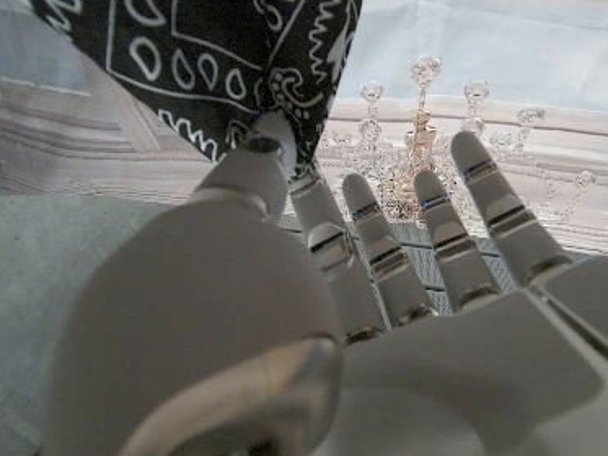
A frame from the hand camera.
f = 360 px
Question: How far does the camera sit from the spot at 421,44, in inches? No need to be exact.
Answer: 12 in

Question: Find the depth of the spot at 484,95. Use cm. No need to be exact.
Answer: 32 cm

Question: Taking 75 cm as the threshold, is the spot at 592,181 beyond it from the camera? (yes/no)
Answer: no

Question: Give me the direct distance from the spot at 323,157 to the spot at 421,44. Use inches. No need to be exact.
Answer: 6 in

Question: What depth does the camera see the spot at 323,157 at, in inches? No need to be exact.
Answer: 16 in

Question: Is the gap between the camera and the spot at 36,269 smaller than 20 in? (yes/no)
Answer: no

